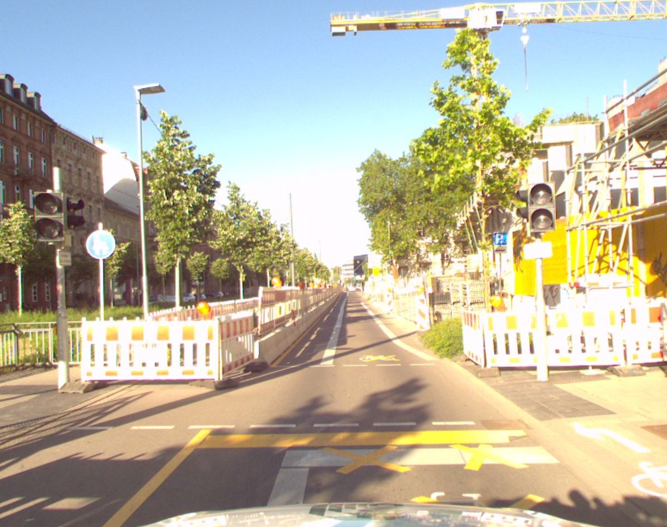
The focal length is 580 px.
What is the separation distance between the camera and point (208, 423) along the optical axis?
6.70 m

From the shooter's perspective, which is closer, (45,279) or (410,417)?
(410,417)

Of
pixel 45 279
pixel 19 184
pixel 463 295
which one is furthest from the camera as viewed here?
pixel 19 184

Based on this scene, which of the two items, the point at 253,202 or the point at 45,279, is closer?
the point at 253,202

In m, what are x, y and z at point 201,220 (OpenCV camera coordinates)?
(-3.58, -1.14, 15.86)

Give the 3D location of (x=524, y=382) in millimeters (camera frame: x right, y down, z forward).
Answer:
(2968, 1816, 8747)

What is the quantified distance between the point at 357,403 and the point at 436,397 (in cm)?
117

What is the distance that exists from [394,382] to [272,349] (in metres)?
4.20

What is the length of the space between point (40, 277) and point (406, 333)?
3877cm

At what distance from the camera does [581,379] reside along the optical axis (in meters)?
8.70

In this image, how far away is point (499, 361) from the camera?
982 centimetres

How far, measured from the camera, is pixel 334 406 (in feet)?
24.5

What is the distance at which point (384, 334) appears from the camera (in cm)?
1902

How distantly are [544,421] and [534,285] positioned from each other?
10855 mm

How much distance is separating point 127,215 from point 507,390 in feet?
248

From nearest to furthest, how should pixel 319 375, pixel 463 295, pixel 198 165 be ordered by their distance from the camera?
pixel 319 375, pixel 198 165, pixel 463 295

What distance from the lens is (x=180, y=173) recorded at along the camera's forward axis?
1602 centimetres

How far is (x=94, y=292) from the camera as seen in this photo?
221 ft

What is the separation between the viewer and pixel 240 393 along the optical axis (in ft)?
28.2

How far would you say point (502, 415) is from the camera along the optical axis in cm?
680

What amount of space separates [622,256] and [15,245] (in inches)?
969

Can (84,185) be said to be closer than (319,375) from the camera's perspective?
No

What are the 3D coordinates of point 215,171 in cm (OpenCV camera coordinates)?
(-338, -261, 1687)
